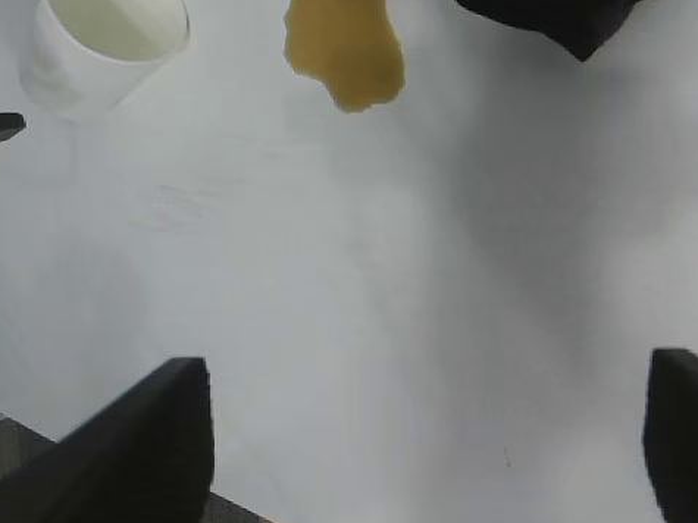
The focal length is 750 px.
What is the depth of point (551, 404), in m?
0.311
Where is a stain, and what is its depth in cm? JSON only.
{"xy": [343, 44], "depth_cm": 33.9}
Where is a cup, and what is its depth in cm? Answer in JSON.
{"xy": [110, 18], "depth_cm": 41.7}
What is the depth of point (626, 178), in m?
0.285
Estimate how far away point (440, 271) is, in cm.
33.3
